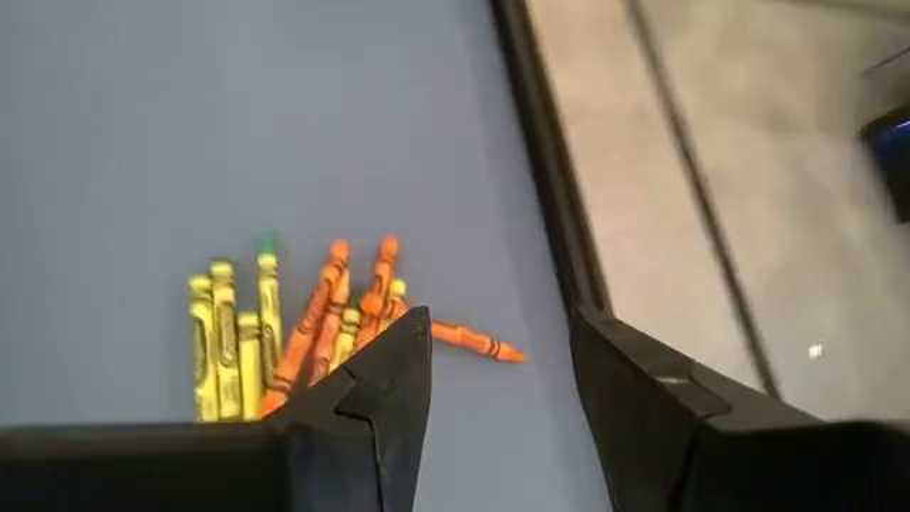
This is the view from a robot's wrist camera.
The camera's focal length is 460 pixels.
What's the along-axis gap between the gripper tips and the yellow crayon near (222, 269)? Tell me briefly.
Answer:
About 93 mm.
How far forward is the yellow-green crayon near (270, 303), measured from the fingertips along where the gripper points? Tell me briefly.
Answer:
90 mm along the approach axis.
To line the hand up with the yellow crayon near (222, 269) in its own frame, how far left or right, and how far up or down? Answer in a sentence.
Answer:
The gripper should go 114 mm left and 23 mm down.
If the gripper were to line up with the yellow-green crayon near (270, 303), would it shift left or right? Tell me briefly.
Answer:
Left, that's it.
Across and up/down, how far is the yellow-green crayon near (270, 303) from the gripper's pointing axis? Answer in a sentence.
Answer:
Move 93 mm left and 39 mm down.
